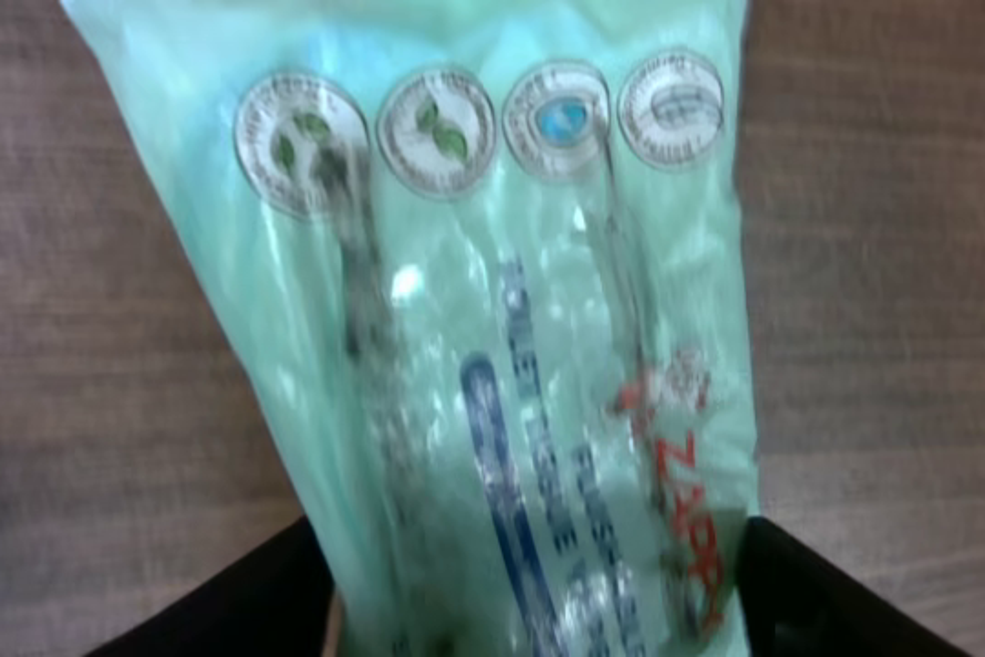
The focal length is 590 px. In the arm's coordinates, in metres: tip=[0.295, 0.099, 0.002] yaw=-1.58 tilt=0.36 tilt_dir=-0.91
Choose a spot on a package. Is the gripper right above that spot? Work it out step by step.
Package: at (438, 165)
Where the gripper would land: (534, 543)
Error right in the picture ≈ -0.015 m
Error up in the picture ≈ 0.058 m
Picture right, in the arm's axes = (cos(yaw), sin(yaw)) = (cos(-1.58), sin(-1.58)) = (-0.009, -1.000)
Picture up, in the arm's axes = (-sin(yaw), cos(yaw)) = (1.000, -0.009)
Move = error right * picture right + error up * picture up = -0.015 * (-0.009, -1.000) + 0.058 * (1.000, -0.009) = (0.058, 0.014) m
Target = tip + move = (0.295, 0.099) + (0.058, 0.014) = (0.353, 0.113) m
Length of the move = sqrt(0.058^2 + 0.014^2) = 0.060 m
Lined up (within 0.02 m)? 0.060 >= 0.02, so no
